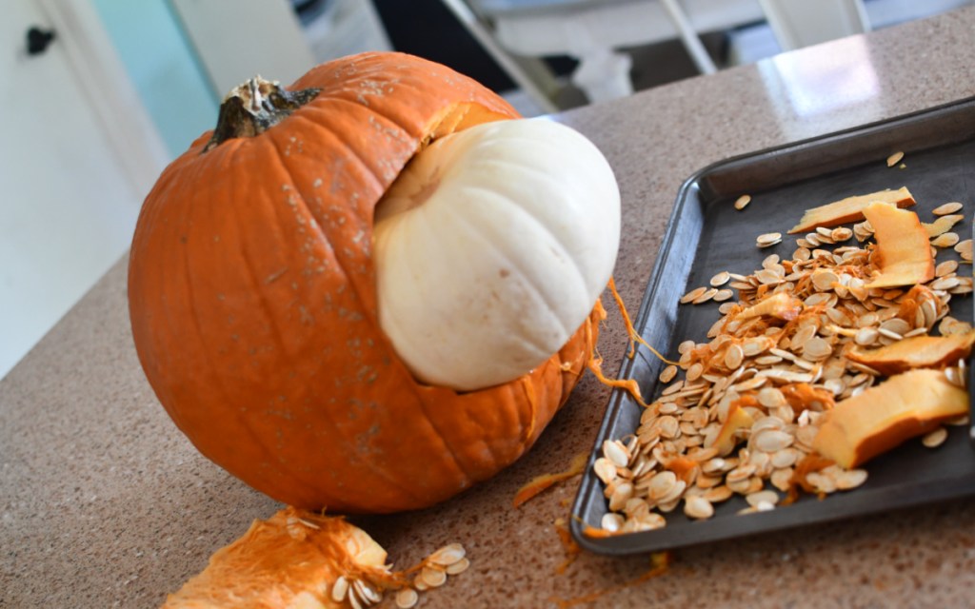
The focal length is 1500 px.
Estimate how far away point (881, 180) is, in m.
1.217
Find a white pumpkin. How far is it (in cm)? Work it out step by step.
Location: (493, 249)
Edges: (413, 374), (571, 130)
Size in pixels = sqrt((571 - 413)^2 + (374 - 130)^2) = 291 px
True size: about 18.0 cm
Depth = focal length * true size / size in pixels = 1500 * 18.0 / 291 = 92.8 cm
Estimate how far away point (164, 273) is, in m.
0.978
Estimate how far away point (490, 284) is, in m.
0.914
